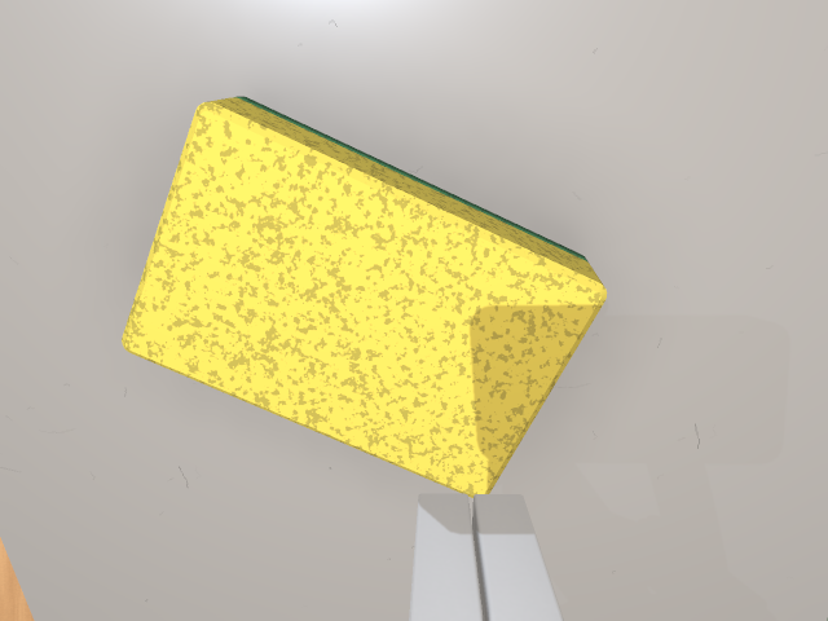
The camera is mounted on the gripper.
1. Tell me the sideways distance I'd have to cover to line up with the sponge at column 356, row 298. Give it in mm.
25 mm left, approximately.
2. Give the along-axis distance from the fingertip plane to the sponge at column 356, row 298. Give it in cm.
7.0 cm in the pointing direction.
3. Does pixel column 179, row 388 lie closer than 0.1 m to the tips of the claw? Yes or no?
no
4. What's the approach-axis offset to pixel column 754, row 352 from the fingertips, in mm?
About 95 mm, forward only.
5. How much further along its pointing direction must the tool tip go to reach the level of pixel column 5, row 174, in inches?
It's 4.2 in.
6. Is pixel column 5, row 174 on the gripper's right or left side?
The answer is left.
